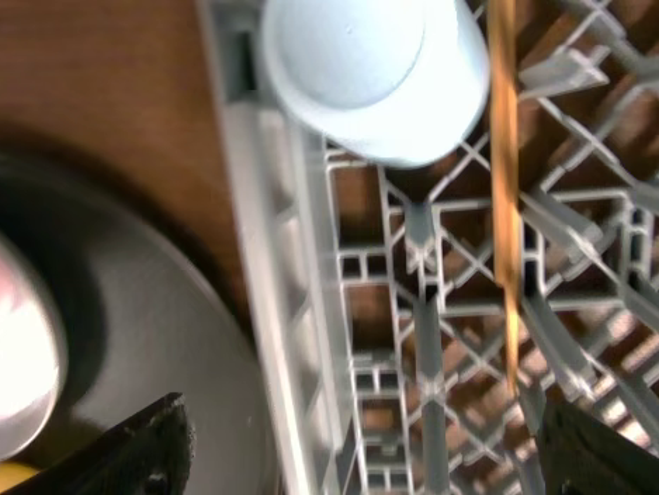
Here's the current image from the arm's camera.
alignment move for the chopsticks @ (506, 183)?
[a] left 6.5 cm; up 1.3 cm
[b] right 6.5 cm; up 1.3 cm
b
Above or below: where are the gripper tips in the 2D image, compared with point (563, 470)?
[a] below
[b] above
b
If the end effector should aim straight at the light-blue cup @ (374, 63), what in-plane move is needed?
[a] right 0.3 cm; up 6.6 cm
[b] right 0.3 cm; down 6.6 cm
a
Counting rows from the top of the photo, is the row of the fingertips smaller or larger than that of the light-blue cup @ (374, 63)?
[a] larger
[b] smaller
a
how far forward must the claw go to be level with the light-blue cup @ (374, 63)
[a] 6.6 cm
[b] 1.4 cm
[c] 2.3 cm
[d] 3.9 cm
a
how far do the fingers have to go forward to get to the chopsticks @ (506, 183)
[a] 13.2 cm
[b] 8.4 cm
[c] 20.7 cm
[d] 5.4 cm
a
